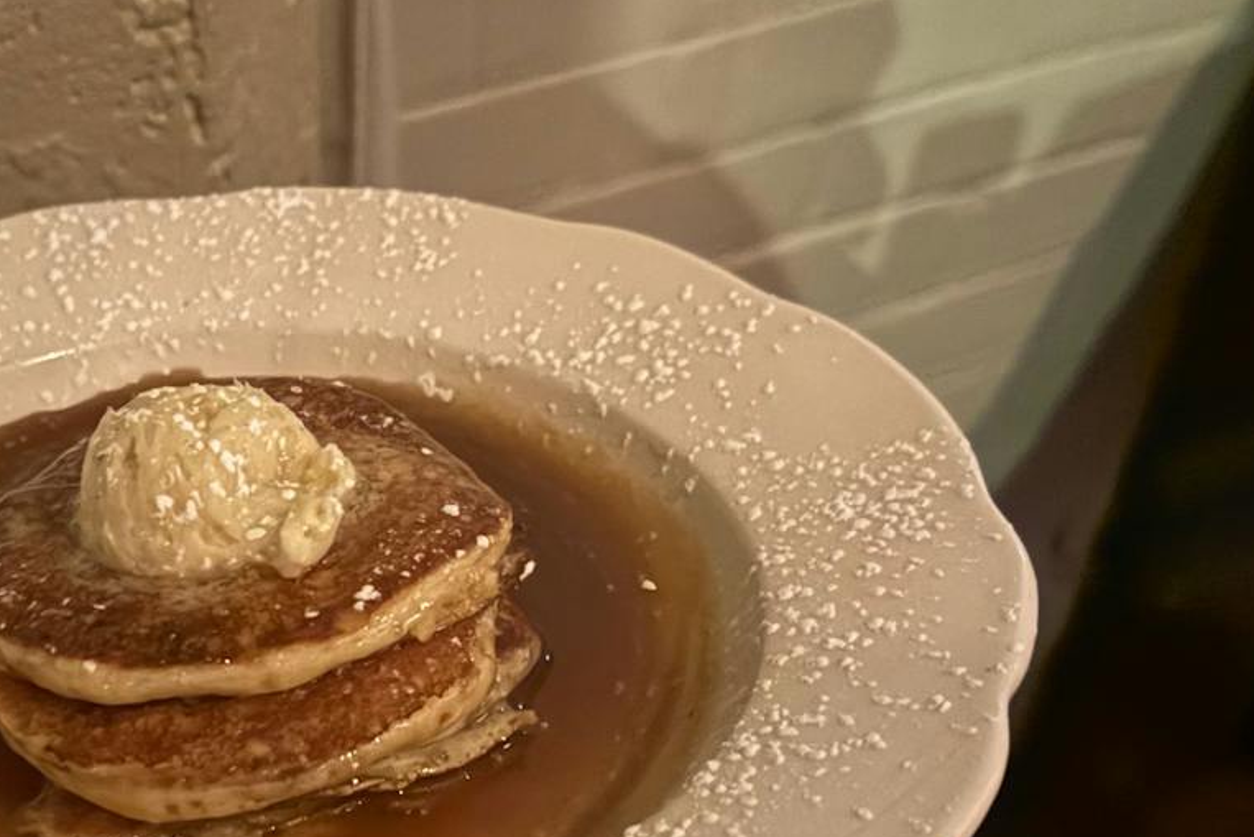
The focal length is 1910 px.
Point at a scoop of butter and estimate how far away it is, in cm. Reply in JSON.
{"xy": [207, 485], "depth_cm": 33.1}
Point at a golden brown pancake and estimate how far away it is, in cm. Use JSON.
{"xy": [234, 614], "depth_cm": 32.4}
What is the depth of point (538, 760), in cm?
34.5
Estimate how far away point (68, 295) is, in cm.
40.6
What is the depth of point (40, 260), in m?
0.408
